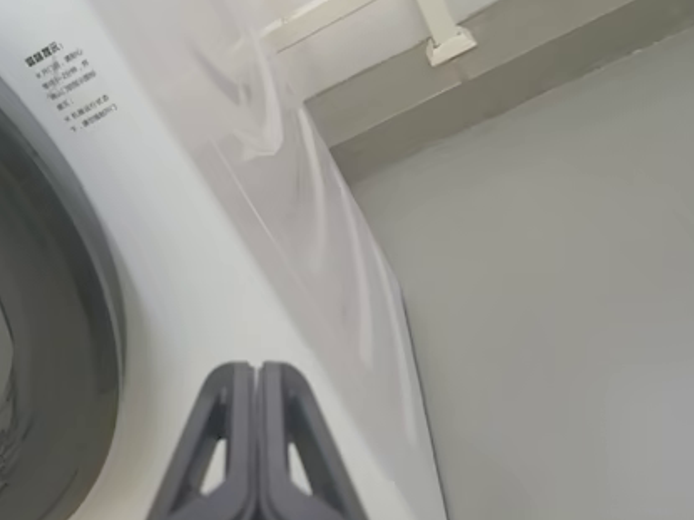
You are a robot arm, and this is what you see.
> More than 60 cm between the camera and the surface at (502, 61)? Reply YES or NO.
YES
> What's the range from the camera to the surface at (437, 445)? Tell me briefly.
Around 79.3 cm.
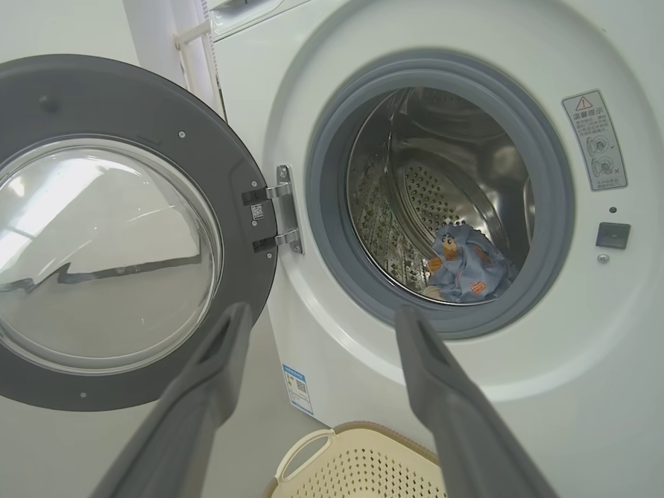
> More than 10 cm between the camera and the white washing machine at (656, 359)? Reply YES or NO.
YES
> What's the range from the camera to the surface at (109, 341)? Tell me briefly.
Around 46.5 cm.
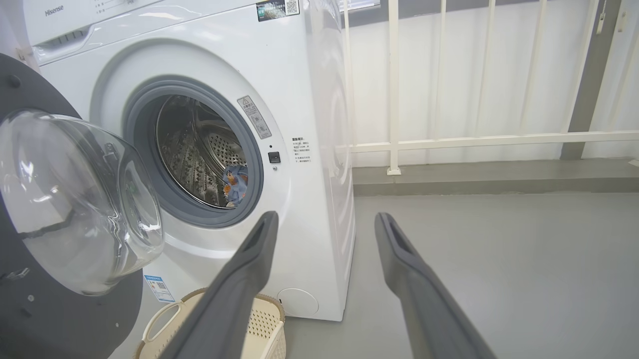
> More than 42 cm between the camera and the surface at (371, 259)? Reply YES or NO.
YES
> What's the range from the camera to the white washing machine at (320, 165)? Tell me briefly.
Around 45.0 cm.
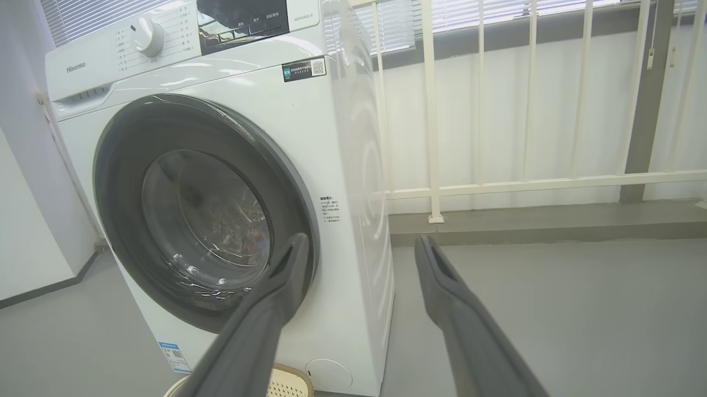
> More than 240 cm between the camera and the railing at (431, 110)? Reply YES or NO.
NO
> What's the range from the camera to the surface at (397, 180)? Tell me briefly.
Around 144.9 cm.
